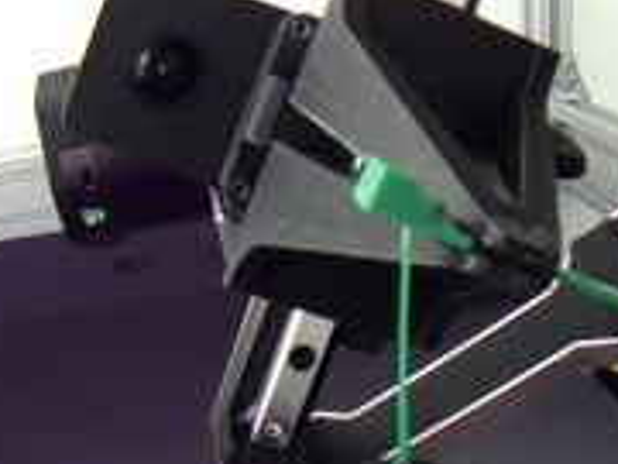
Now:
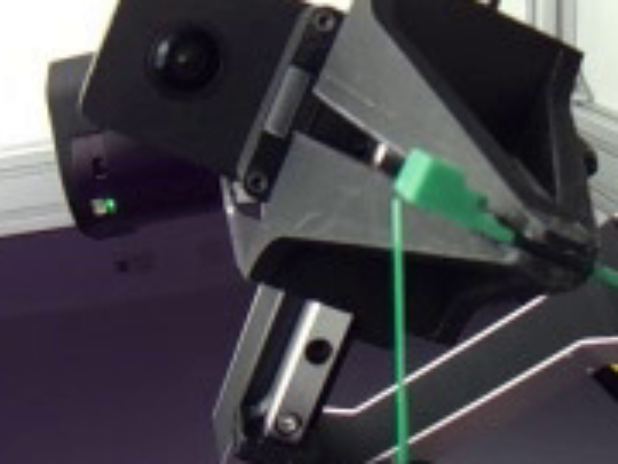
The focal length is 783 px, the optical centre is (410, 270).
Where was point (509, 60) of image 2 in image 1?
[483, 64]
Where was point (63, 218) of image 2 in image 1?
[57, 224]
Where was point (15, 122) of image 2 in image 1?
[9, 127]
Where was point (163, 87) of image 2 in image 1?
[144, 98]
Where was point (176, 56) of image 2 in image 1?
[157, 67]
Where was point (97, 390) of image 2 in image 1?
[97, 393]
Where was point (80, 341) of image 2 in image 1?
[79, 345]
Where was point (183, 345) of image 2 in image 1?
[182, 347]
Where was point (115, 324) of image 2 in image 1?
[113, 327]
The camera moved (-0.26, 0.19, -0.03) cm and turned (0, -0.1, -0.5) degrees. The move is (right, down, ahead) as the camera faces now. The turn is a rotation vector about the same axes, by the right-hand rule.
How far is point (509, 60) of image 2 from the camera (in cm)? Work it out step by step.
Match in image 1: (483, 64)
Lens distortion: too large to triangulate
Estimated depth ≈ 18.9 cm
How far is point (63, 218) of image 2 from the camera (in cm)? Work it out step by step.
Match in image 1: (57, 224)
Lens distortion: too large to triangulate
Estimated depth ≈ 66.5 cm
